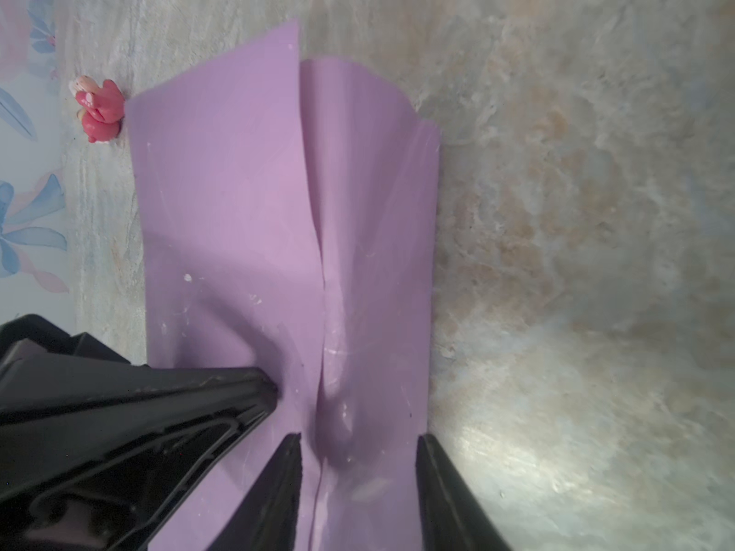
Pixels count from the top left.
Comparing how far the point at (602,123) and the point at (483,366) are from the camera, the farther is the point at (483,366).
The z-distance from the camera to the point at (617,143) is 0.115 meters.
The distance from the point at (571,401) to the point at (617,143) is 0.094 meters.
Along the camera's viewing axis, the point at (571,401) is 0.128 meters out.
Ranking the point at (663,346) and the point at (311,233) by depth, the farther comes out as the point at (663,346).
